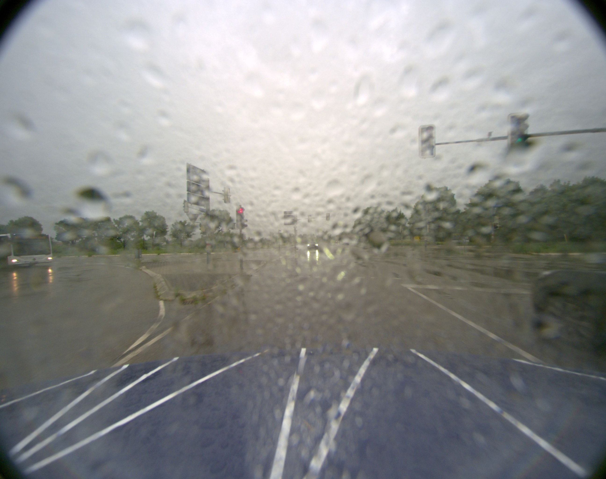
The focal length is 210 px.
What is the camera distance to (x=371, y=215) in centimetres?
6089

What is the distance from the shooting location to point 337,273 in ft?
33.2

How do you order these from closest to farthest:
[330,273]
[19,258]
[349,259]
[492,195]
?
[330,273]
[349,259]
[19,258]
[492,195]

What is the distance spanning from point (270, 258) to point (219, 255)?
9708mm

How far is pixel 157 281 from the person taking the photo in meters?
8.90

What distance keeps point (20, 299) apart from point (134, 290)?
131 inches

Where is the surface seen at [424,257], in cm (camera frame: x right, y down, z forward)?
(1816, 242, 3203)

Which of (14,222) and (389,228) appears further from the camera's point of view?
(14,222)

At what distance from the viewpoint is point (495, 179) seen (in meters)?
36.7

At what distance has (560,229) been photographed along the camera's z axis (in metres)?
38.6

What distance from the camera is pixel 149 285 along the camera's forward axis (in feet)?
28.3

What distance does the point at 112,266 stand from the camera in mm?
17011

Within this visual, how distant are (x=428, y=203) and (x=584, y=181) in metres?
21.2

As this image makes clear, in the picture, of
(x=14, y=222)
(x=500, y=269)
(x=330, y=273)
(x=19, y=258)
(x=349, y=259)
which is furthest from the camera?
(x=14, y=222)

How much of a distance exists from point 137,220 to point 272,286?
6534 centimetres

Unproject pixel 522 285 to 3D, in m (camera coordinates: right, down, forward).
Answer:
(7.48, 1.50, 7.29)

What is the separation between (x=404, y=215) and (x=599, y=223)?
29.0 metres

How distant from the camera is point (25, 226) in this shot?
2381 inches

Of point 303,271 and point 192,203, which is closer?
point 303,271

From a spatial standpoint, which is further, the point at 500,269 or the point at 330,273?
the point at 500,269

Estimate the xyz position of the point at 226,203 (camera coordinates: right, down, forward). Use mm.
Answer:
(-6491, -3253, 17873)

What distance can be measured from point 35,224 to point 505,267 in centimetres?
10250

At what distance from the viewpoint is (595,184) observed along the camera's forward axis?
3201 centimetres
